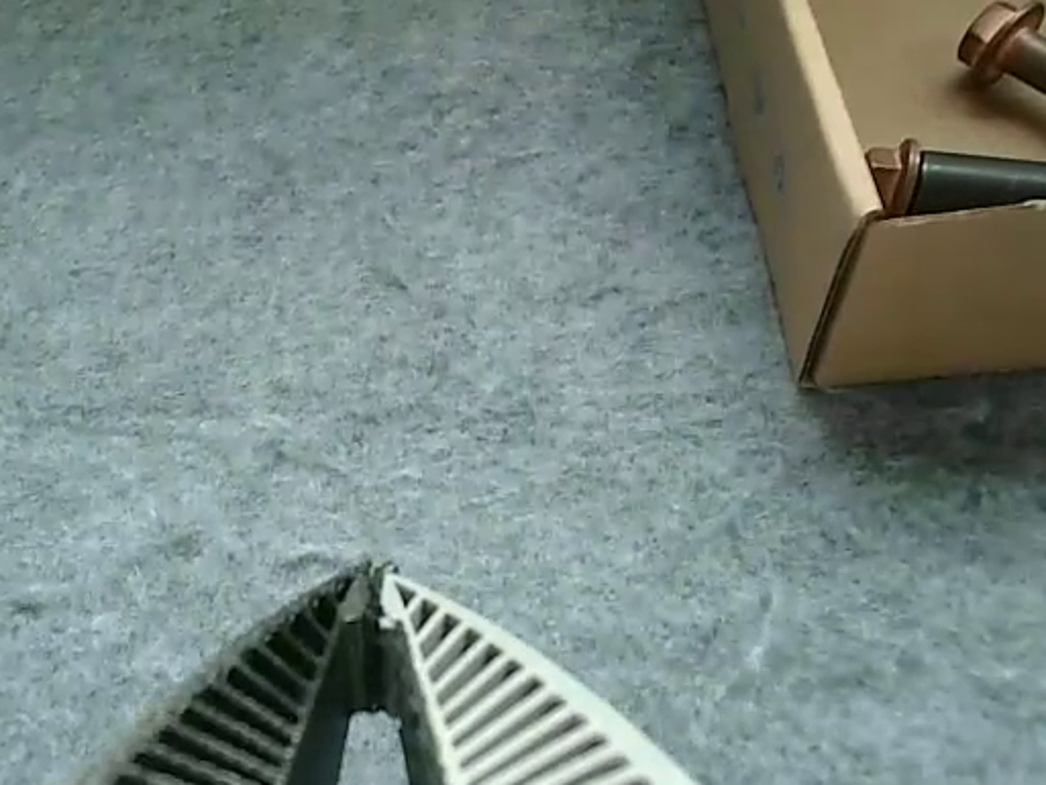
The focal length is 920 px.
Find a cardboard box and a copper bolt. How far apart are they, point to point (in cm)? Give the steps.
Cardboard box: at (865, 54), depth ≈ 23.8 cm
Copper bolt: at (1002, 43), depth ≈ 21.4 cm
Offset across the image ≈ 2.2 cm
Depth offset = 23.8 - 21.4 = 2.4 cm
Distance = √(offset across the image² + depth offset²) = √(2.2² + 2.4²) = 3.3 cm
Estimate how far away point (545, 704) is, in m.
0.10
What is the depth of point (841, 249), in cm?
16.2
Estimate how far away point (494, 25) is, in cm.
27.2
